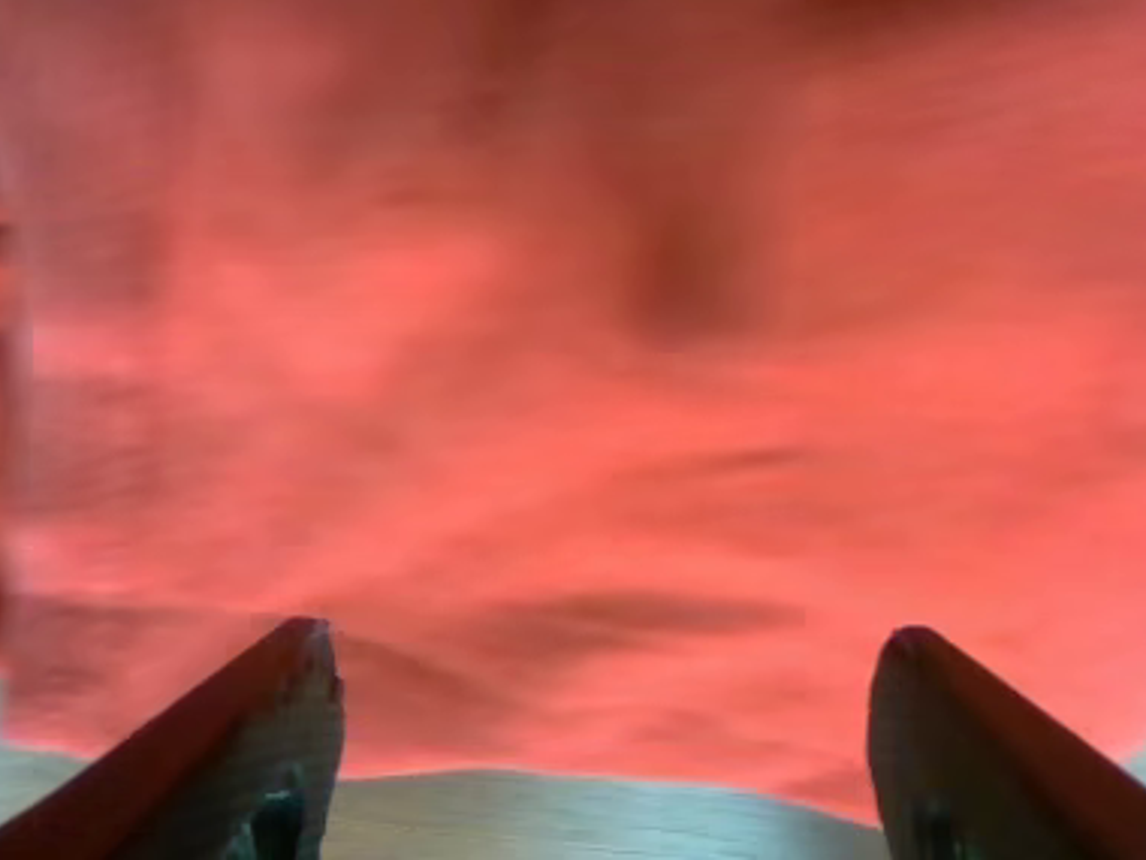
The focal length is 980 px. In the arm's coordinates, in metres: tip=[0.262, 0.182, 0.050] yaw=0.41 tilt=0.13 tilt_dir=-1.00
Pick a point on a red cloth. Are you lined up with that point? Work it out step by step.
Red cloth: pixel (743, 215)
Where the gripper would land: (597, 338)
Offset right in the image ≈ 0.020 m
Offset up in the image ≈ 0.020 m
Image right, in the arm's axes = (cos(yaw), sin(yaw)) = (cos(0.41), sin(0.41)) = (0.917, 0.399)
Image up, in the arm's axes = (-sin(yaw), cos(yaw)) = (-0.399, 0.917)
Move = offset right × image right + offset up × image up = 0.020 × (0.917, 0.399) + 0.020 × (-0.399, 0.917) = (0.010, 0.026) m
Goal = tip + move = (0.262, 0.182) + (0.010, 0.026) = (0.272, 0.208) m
Distance to move = √(0.010² + 0.026²) = 0.028 m
Lined up (within 0.02 m)? 0.028 ≥ 0.02, so no
